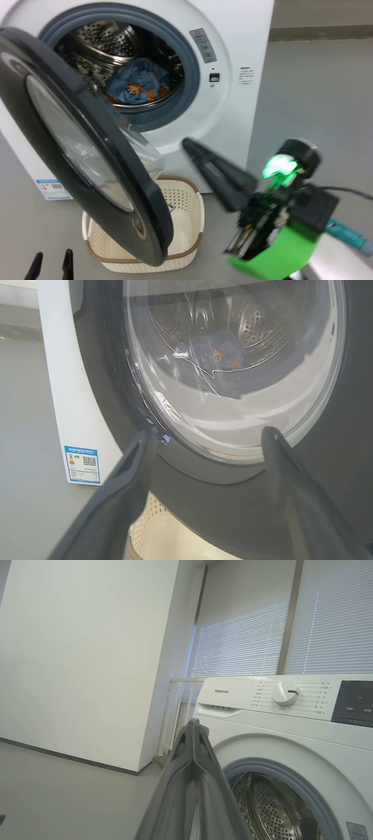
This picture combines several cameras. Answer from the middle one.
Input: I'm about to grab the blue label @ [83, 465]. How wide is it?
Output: 6.8 centimeters
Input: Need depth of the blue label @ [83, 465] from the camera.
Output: 55.5 centimeters
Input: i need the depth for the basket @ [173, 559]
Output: 50.7 centimeters
